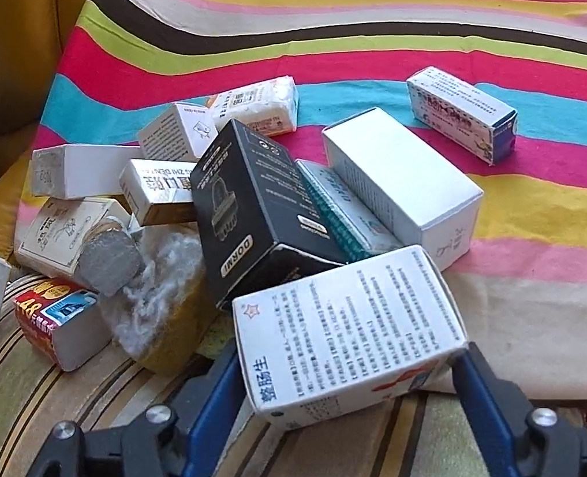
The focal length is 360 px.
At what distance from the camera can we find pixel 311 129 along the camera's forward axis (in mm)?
250

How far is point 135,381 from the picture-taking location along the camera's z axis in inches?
5.84

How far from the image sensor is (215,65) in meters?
0.391

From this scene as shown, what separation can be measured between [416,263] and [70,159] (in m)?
0.206

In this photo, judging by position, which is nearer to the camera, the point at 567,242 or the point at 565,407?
the point at 565,407

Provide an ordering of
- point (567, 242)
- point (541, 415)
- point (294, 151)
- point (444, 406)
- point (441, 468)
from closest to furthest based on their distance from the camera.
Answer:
1. point (541, 415)
2. point (441, 468)
3. point (444, 406)
4. point (567, 242)
5. point (294, 151)

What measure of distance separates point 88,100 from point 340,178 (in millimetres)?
377

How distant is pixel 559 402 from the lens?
0.357 ft

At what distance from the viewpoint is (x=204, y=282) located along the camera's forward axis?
0.487 feet

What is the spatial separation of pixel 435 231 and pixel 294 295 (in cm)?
6.2

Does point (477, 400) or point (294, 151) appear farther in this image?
point (294, 151)

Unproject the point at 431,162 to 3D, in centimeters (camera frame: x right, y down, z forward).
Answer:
(6.0, -3.4, 14.6)

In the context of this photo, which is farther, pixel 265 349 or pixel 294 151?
pixel 294 151

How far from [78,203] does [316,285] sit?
0.180 m

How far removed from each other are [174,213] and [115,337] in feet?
0.209

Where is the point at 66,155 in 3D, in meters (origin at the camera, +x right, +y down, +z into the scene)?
(-0.144, -0.051, 0.185)

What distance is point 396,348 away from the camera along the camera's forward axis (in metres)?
0.094

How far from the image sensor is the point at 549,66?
23.6 centimetres

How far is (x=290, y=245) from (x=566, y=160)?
0.189m

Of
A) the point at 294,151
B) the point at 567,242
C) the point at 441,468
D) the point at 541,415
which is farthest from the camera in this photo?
the point at 294,151

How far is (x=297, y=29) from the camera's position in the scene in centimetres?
39.6

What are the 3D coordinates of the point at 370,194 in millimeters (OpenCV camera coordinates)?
(34, -20, 155)

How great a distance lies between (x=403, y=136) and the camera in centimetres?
16.0
